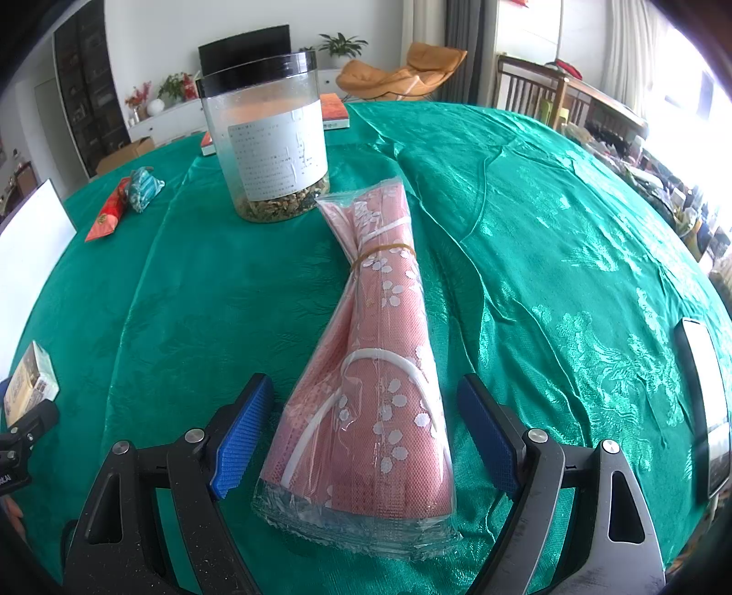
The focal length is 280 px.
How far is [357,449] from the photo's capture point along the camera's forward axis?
7.7 centimetres

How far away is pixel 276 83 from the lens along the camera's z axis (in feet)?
0.385

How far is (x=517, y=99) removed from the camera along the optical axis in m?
1.504

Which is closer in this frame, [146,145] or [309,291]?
[309,291]

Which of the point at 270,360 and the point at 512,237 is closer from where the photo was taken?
the point at 270,360

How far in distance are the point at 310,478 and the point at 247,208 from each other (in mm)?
178

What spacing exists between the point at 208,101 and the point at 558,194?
31.6 cm

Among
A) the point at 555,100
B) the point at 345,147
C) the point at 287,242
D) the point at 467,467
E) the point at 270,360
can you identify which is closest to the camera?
the point at 467,467

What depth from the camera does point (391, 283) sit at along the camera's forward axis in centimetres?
11.0

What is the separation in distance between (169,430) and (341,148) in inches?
11.65

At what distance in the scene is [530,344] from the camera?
126mm

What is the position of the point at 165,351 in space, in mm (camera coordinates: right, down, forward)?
(-111, 27, 130)

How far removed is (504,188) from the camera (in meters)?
0.225

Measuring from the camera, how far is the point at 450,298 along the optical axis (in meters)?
0.146

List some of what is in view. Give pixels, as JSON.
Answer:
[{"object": "clear jar", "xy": [270, 137]}]

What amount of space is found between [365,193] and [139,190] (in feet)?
0.824

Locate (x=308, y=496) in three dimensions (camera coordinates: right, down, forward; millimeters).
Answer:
(-17, 62, 74)

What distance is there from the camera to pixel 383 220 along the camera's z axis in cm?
14.0
